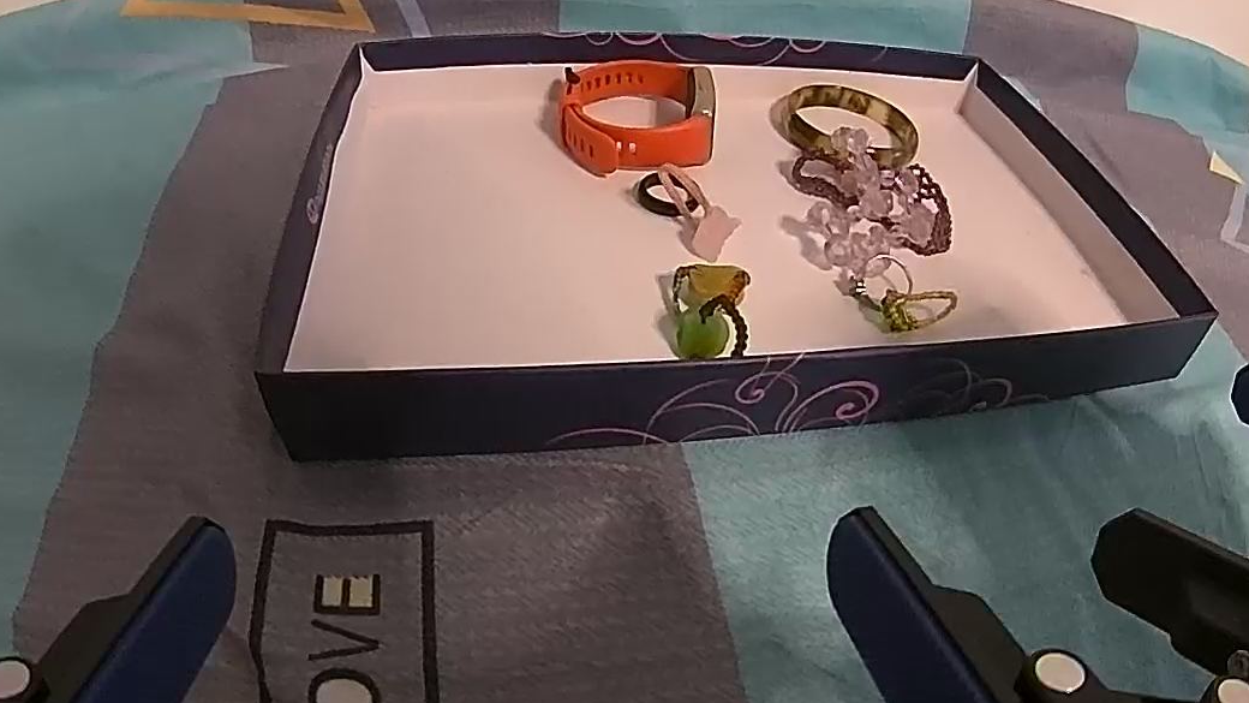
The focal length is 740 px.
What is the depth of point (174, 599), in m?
0.085
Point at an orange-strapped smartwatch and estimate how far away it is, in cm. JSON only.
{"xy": [598, 146], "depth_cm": 25.5}
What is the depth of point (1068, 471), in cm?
16.7
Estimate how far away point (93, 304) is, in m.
0.218
